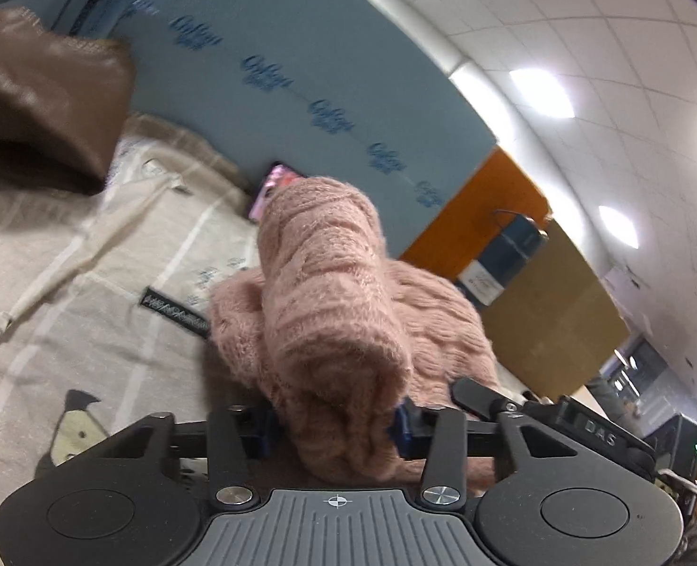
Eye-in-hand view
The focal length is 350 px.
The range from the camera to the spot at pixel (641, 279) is 409 cm.
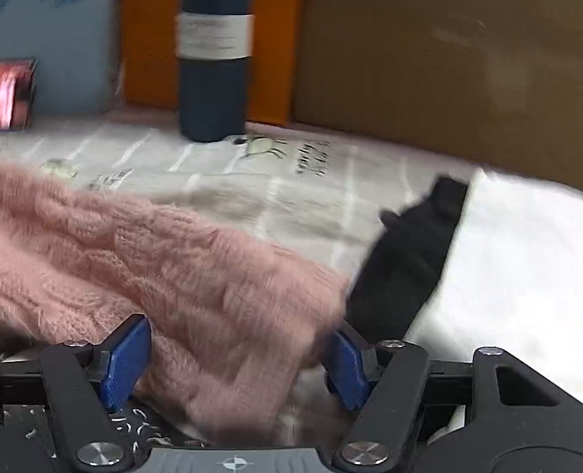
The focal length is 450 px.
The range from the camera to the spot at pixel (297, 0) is 37 cm.
